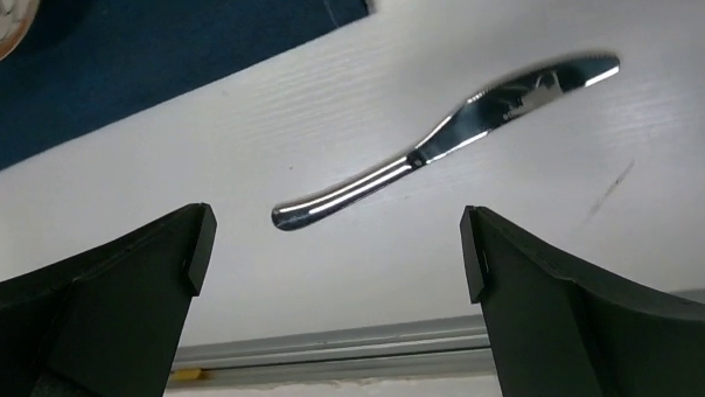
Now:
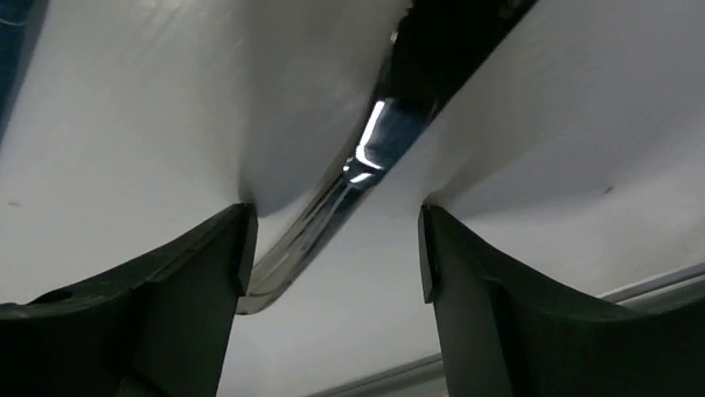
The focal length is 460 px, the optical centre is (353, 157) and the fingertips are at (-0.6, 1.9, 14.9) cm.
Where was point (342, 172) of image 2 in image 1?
[400, 158]
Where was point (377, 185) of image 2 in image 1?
[418, 169]
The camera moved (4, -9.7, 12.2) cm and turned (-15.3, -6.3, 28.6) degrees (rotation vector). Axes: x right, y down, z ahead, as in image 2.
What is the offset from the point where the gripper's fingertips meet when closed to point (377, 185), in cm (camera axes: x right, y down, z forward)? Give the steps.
Match in image 1: (418, 169)
Lens distortion: small
With the camera's turn undone = (418, 169) rotated by (15.3, 6.3, -28.6) degrees = (439, 0)
Parallax in y = 0 − 185 = -185 px
Pixels from centre = 0 − 157 = -157 px
Depth = (focal length × move down − pixels from centre × move ahead) ÷ parallax = (460 × (-9.7) − (-157) × 12.2) ÷ (-185) = (-4462 − (-1915.4)) ÷ (-185) = -2546.6 ÷ (-185) = 13.8 cm
Right of the camera = (x − centre x) × depth ÷ focal length = (377 − 353) × 13.8 ÷ 460 = 0.7 cm
Down from the camera = (y − centre y) × depth ÷ focal length = (185 − 157) × 13.8 ÷ 460 = 0.8 cm
From the fingertips = (right, down, depth) − fingertips = (0.7, 0.8, 13.8) − (-0.6, 1.9, 14.9) = (1.3, -1.1, -1.1) cm
Would the fingertips close on that exact spot? maybe
